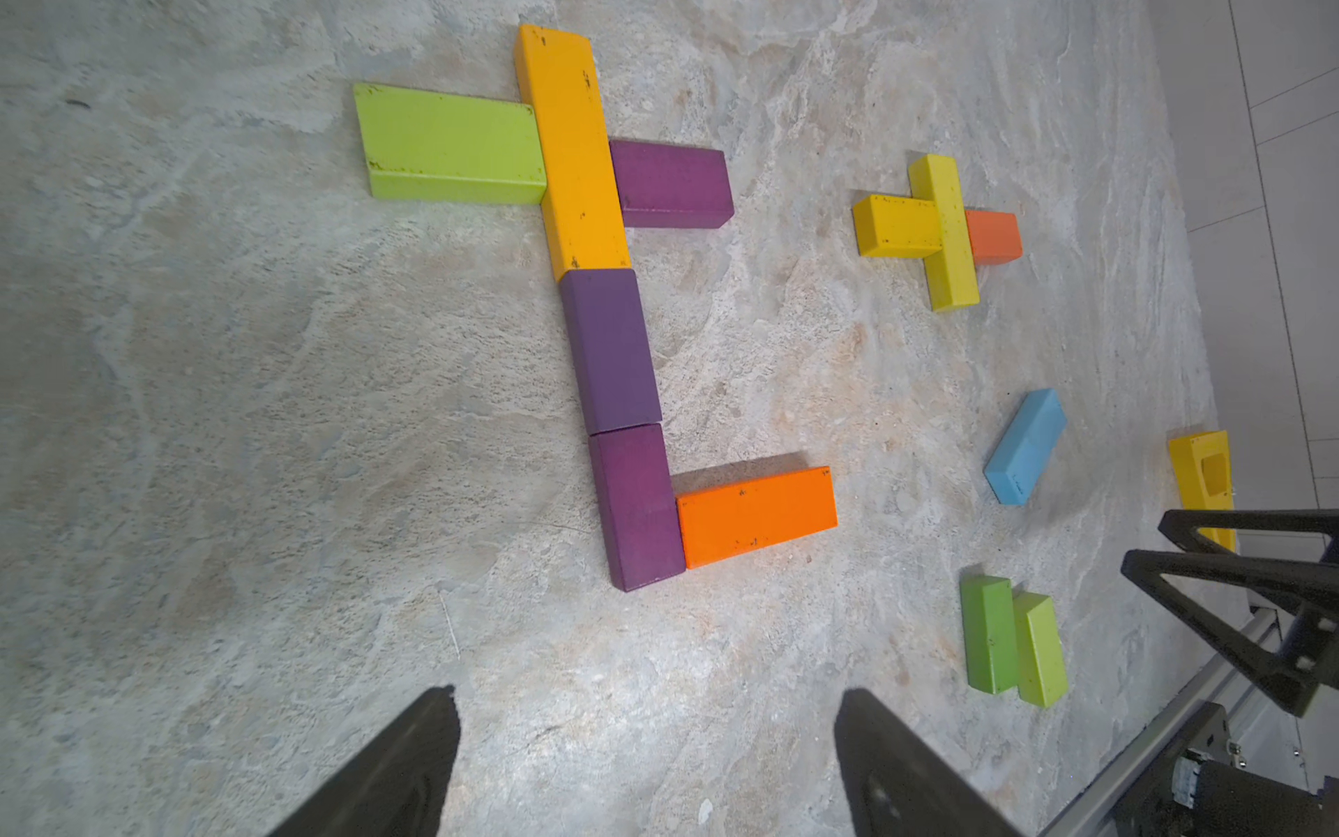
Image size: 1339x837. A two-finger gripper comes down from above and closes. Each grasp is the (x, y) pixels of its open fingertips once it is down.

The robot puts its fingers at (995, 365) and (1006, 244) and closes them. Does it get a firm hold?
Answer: No

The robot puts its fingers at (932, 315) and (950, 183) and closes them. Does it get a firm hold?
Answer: Yes

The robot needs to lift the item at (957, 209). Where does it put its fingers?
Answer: [[906, 276], [918, 149]]

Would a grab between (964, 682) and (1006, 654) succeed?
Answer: Yes

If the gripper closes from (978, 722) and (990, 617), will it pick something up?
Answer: No

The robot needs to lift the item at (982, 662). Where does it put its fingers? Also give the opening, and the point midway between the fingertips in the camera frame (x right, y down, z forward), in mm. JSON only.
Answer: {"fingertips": [[979, 552], [989, 709]], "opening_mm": 87, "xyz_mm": [204, 108, 286]}

